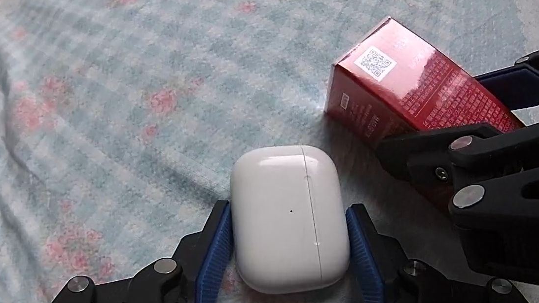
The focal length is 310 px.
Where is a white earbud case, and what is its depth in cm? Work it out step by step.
Pixel: (285, 226)
Edges: (232, 224), (345, 214)
Apparent span = √((345 − 232)² + (224 − 214)²) = 113 px
Physical span ≈ 4.2 cm
Depth = focal length × physical span ÷ apparent span = 310 × 4.2 ÷ 113 = 11.5 cm
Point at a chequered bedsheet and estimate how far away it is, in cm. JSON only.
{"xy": [142, 53], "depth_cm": 15.2}
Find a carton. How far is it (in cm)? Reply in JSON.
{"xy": [389, 78], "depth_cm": 11.2}
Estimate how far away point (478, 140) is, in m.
0.074
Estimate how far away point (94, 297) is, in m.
0.062
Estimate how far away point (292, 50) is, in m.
0.157
